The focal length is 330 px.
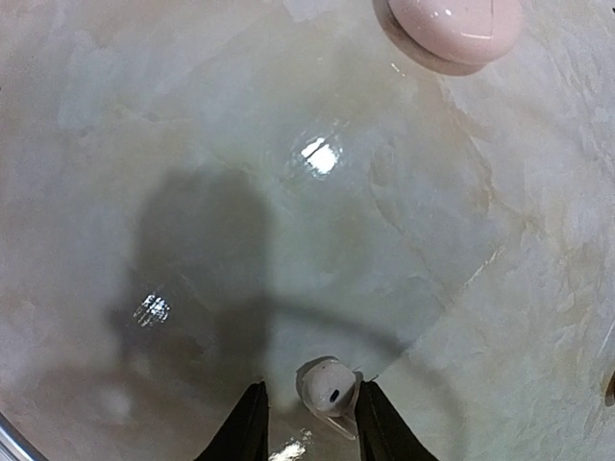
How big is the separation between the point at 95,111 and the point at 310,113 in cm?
6.6

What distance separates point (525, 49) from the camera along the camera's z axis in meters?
0.098

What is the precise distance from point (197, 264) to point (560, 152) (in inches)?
5.54

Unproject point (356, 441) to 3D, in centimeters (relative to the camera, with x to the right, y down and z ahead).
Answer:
(1.7, 7.7, 10.1)

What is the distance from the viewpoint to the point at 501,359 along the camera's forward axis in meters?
0.107

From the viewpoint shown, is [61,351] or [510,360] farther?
[510,360]

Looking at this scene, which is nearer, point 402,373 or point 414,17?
point 414,17

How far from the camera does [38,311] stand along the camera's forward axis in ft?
0.271

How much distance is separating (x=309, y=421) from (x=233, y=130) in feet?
0.313

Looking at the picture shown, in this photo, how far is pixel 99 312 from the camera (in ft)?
0.282

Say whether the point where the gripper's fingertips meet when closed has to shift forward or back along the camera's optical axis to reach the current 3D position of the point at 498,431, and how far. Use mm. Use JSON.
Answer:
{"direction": "forward", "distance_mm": 18}

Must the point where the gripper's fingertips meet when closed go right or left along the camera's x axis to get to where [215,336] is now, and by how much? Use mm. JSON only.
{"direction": "left", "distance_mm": 29}

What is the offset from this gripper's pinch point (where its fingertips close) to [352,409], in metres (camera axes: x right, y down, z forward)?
(0.013, 0.005, 0.001)

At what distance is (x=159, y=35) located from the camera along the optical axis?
0.082 meters

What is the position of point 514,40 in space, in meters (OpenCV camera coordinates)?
(0.065, -0.060, 0.078)

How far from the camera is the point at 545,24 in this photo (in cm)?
9.9

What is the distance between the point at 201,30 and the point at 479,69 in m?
0.094

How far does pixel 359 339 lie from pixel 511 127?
92 millimetres

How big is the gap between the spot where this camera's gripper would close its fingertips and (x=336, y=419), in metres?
0.016

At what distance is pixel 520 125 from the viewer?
0.327 feet

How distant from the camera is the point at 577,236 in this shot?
108 mm

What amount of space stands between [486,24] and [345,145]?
58mm

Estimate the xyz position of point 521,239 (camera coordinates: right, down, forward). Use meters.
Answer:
(0.078, 0.004, 0.103)

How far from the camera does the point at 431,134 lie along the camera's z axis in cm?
9.5
